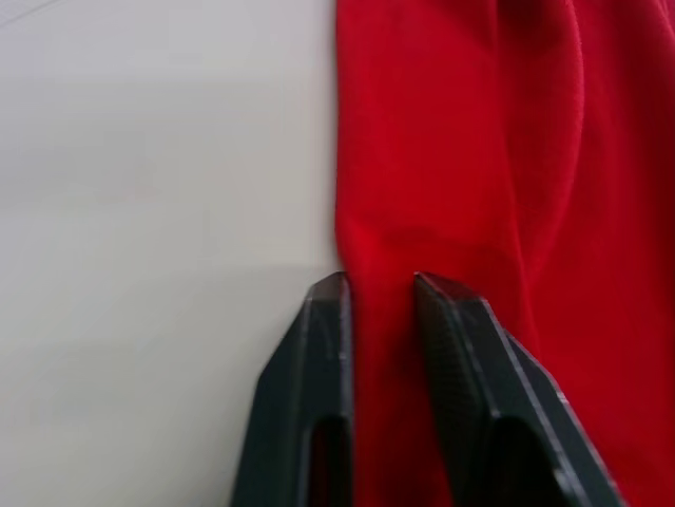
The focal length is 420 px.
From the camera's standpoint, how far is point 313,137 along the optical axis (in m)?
0.118

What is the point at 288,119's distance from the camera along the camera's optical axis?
12.0 cm

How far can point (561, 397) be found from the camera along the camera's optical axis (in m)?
0.061

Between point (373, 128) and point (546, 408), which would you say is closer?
point (546, 408)

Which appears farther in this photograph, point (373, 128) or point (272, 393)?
point (373, 128)

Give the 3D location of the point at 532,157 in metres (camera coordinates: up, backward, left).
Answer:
(0.026, -0.115, -0.054)

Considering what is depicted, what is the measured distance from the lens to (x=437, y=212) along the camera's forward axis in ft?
0.351

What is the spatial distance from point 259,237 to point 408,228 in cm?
3.7

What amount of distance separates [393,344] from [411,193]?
4.0cm

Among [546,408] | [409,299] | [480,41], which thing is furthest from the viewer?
[480,41]

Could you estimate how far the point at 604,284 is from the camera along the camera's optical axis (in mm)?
105

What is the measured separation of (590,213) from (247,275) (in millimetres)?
93

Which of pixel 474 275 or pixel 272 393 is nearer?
pixel 272 393

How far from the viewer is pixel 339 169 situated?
113mm

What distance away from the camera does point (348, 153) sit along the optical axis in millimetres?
113

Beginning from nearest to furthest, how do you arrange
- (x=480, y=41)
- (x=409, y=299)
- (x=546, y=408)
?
(x=546, y=408) → (x=409, y=299) → (x=480, y=41)

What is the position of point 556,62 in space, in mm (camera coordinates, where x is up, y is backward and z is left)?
(58, -126, -67)

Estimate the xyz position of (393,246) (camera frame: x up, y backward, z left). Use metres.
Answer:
(0.001, -0.102, -0.014)

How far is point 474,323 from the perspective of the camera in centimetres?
6.8

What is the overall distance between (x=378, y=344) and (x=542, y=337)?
40 mm

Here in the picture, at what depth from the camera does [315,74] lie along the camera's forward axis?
12.9 cm

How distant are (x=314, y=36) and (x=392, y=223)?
0.243ft

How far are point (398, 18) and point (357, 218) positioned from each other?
2.94 inches
